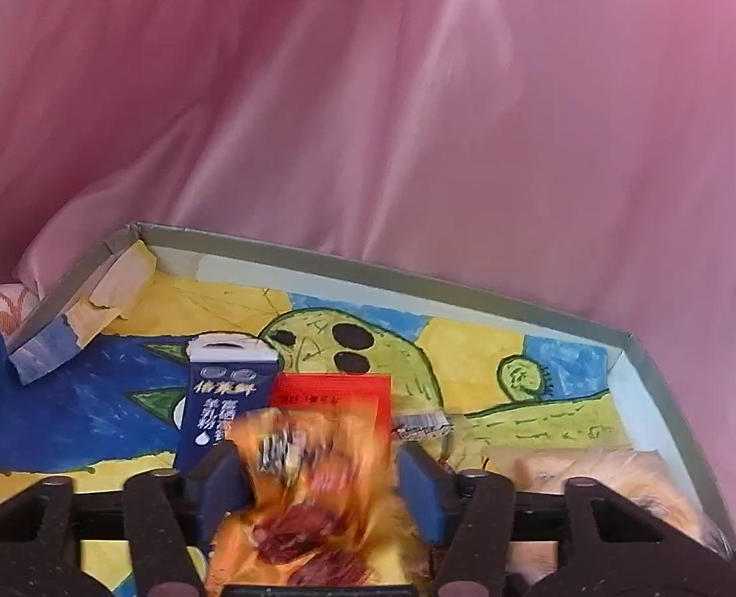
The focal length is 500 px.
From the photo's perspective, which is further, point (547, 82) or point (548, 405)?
point (548, 405)

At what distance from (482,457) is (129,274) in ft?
0.729

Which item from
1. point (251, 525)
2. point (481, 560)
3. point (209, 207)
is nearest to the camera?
point (481, 560)

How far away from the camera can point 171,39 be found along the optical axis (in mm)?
285

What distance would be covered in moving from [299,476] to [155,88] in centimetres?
28.4

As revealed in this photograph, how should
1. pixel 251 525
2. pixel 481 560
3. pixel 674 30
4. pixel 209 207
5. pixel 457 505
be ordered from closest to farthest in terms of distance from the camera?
pixel 481 560 → pixel 457 505 → pixel 251 525 → pixel 674 30 → pixel 209 207

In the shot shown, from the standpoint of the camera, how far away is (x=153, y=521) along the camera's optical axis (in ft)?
0.239

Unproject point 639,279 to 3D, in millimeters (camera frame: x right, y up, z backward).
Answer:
(187, 16, -303)

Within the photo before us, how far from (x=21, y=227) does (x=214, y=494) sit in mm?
262

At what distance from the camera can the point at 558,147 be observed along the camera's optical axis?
0.825 feet

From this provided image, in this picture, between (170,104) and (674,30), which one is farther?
(170,104)

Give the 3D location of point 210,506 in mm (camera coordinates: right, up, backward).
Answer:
(-33, -44, -95)

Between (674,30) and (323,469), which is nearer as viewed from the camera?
(323,469)

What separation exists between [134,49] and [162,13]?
0.032 m

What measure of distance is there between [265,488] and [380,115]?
0.228 meters

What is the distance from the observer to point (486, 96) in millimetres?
237

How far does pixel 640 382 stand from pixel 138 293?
0.322 m

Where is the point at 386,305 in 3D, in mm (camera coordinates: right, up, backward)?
(12, -4, -308)

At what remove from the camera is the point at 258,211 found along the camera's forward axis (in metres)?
0.312

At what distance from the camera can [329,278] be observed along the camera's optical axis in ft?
0.992

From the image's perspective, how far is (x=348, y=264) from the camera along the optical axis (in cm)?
30.0

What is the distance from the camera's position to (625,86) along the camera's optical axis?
0.759 feet

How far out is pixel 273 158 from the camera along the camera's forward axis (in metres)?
0.305
